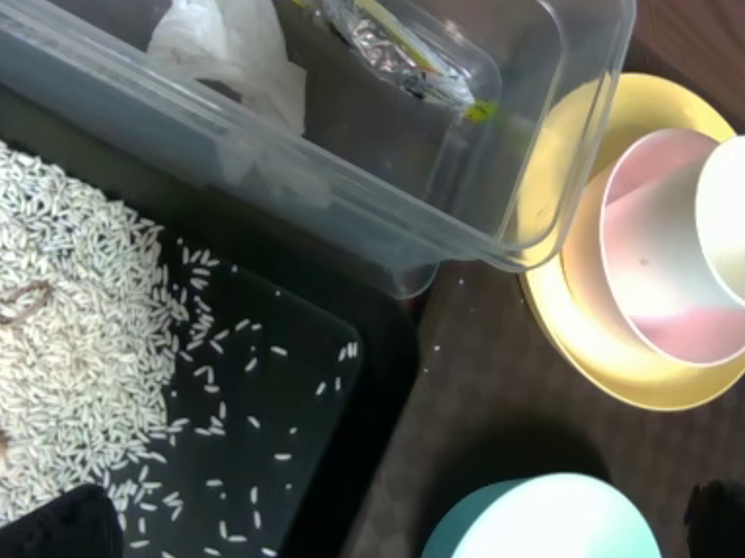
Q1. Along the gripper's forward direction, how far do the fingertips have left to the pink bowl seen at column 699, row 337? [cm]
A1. Approximately 20.0 cm

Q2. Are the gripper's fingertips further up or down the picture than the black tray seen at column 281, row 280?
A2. Down

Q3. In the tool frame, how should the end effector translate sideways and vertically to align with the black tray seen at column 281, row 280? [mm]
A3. 52 mm left, 45 mm down

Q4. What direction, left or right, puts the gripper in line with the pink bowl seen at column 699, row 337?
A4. Right

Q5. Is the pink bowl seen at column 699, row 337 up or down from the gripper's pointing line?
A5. Down

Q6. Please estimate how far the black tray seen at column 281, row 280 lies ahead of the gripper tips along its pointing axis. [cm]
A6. Approximately 18.2 cm

